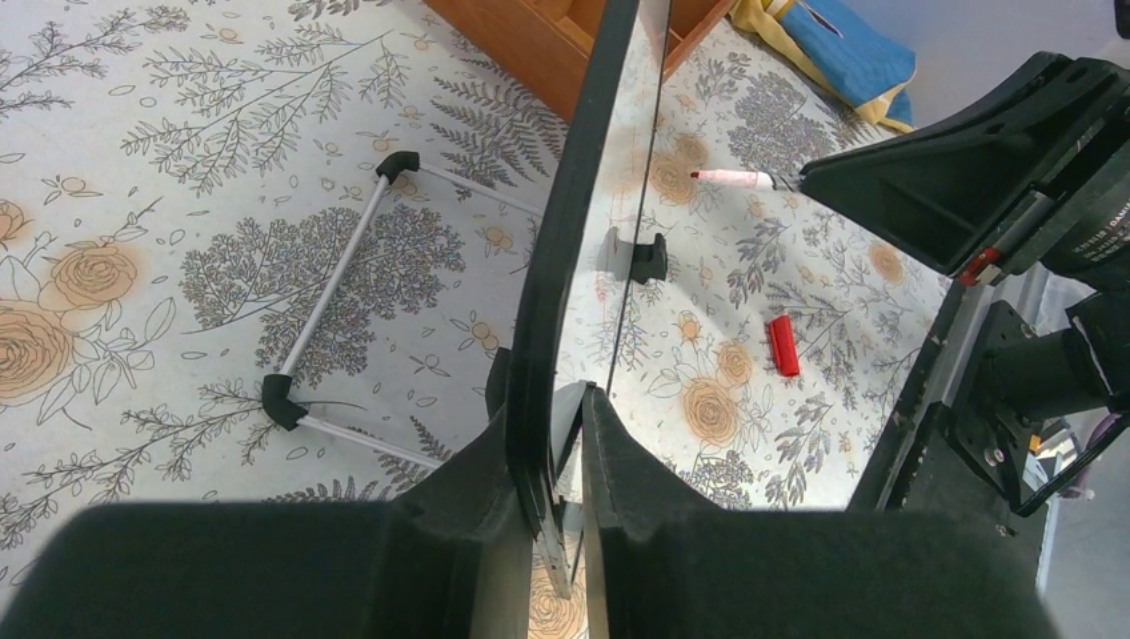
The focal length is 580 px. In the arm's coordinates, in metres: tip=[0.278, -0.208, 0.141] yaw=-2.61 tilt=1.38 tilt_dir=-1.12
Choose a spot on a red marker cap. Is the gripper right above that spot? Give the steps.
Red marker cap: pixel (782, 342)
Spot straight below the gripper: (443, 492)
Offset right in the image ≈ 0.214 m
Offset up in the image ≈ 0.115 m
Image right, in the arm's axes = (cos(yaw), sin(yaw)) = (cos(-2.61), sin(-2.61)) = (-0.862, -0.507)
Image up, in the arm's axes = (-sin(yaw), cos(yaw)) = (0.507, -0.862)
Move = offset right × image right + offset up × image up = 0.214 × (-0.862, -0.507) + 0.115 × (0.507, -0.862) = (-0.126, -0.208) m
Target = tip + move = (0.278, -0.208) + (-0.126, -0.208) = (0.152, -0.416) m
Distance to move = √((-0.126)² + (-0.208)²) = 0.243 m
Lined up (within 0.02 m)? 0.243 ≥ 0.02, so no
